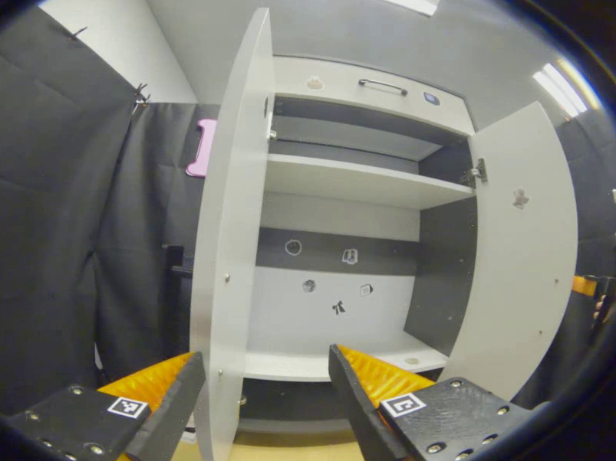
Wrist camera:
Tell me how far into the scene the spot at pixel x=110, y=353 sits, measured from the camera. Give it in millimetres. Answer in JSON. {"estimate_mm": 612}
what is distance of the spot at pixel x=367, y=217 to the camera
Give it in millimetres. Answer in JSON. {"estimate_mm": 739}
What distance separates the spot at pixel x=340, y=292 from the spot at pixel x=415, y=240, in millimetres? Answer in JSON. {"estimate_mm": 311}
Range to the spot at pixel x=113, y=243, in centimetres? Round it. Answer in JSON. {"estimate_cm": 70}
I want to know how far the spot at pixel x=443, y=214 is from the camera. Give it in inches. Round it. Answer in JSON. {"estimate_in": 25}
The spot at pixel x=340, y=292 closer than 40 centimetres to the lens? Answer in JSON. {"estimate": false}
